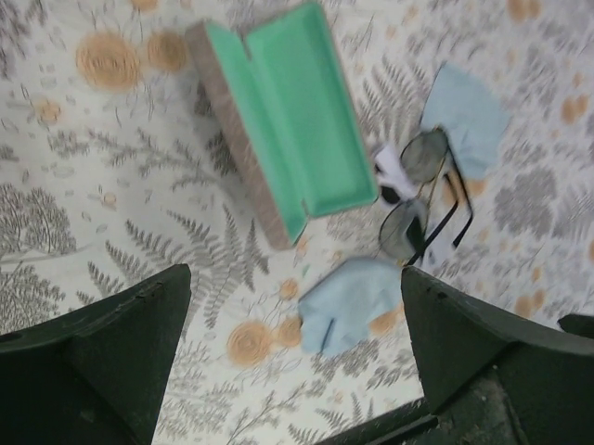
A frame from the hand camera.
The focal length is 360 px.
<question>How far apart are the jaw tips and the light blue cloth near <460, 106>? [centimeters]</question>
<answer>36.8 centimetres, roughly.</answer>
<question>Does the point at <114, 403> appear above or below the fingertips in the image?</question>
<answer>In the image, the point at <114, 403> is below the fingertips.</answer>
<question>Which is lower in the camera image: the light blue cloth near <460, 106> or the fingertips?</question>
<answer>The fingertips are lower in the camera image.</answer>
